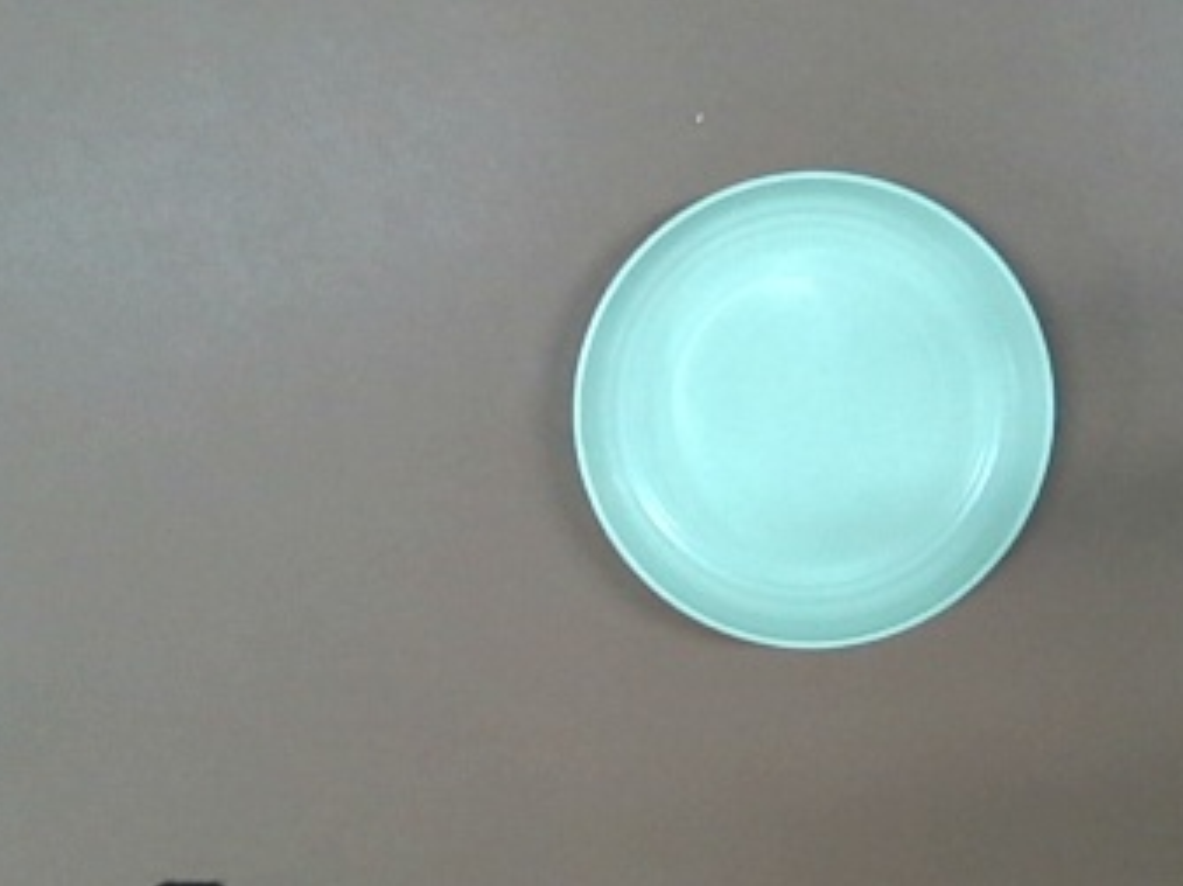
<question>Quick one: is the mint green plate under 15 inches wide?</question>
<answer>Yes</answer>
